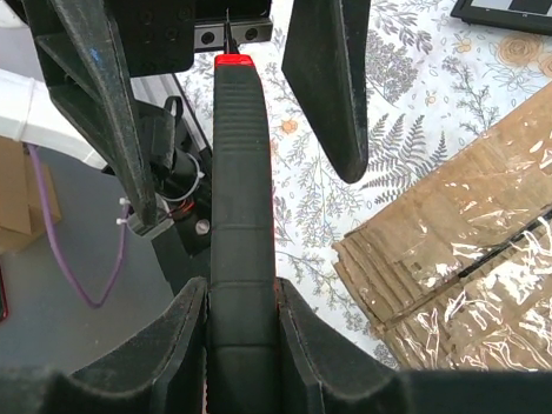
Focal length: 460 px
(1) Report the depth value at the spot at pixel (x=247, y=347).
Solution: 10.6 cm
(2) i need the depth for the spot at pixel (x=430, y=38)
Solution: 52.7 cm
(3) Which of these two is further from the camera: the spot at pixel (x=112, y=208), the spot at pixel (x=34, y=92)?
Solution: the spot at pixel (x=112, y=208)
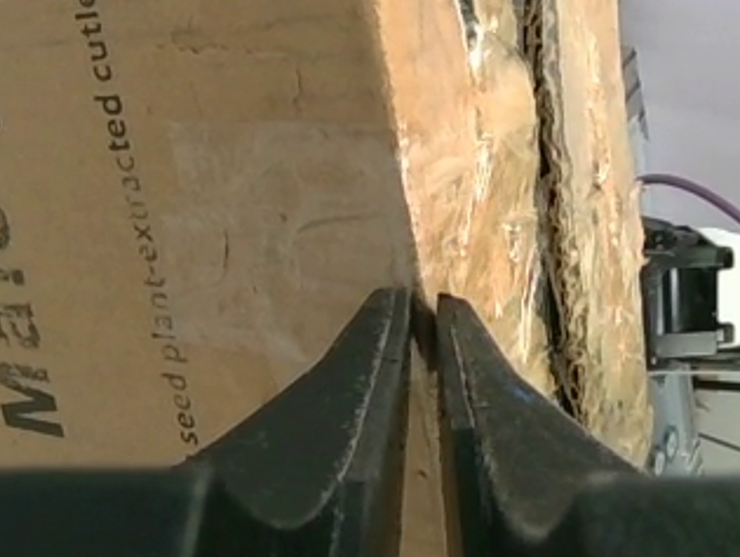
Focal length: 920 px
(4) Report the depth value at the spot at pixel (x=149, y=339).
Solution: 17.8 cm
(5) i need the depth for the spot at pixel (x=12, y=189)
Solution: 18.4 cm
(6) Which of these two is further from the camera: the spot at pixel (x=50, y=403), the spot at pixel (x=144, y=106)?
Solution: the spot at pixel (x=50, y=403)
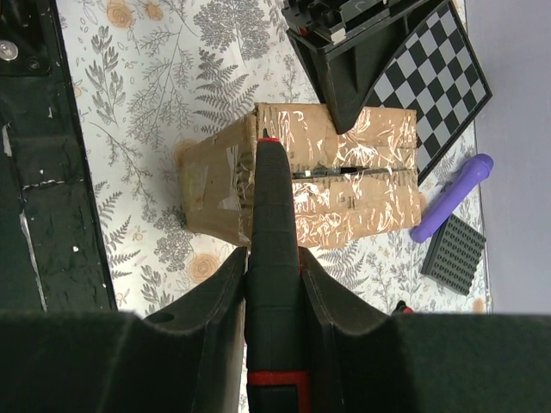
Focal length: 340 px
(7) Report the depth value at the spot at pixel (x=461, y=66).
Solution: 63.1 cm
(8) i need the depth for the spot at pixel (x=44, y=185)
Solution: 35.8 cm
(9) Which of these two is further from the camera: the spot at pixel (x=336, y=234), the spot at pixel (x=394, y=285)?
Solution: the spot at pixel (x=394, y=285)
